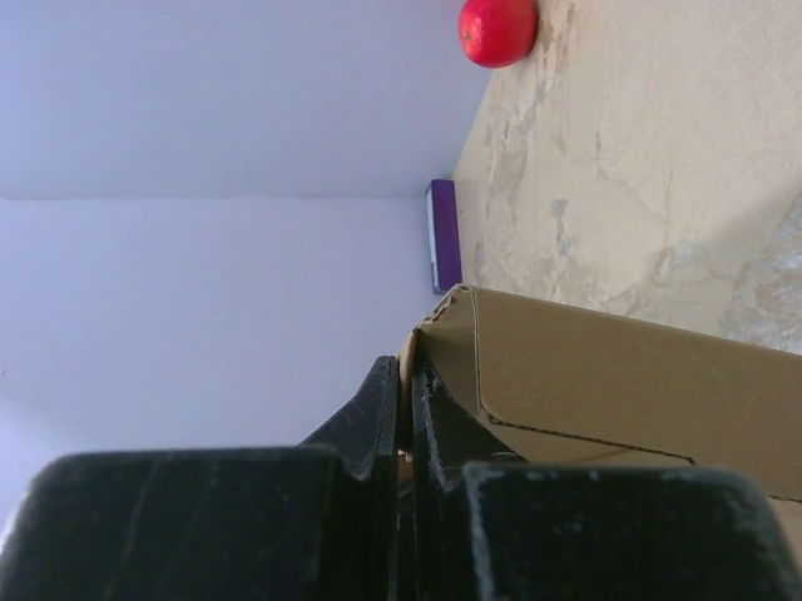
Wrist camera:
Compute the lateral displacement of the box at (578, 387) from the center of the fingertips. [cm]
right 4.7
